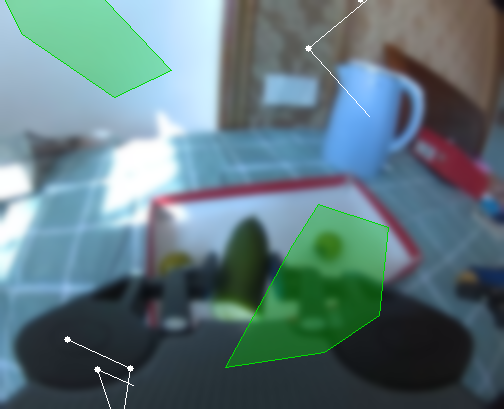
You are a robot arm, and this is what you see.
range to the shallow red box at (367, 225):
0.318 m
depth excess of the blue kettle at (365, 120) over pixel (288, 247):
0.120 m
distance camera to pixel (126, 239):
0.268 m
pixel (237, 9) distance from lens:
0.429 m
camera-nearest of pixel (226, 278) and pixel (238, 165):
pixel (226, 278)
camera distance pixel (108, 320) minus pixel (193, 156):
-0.395 m
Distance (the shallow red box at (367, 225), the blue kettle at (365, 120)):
0.218 m
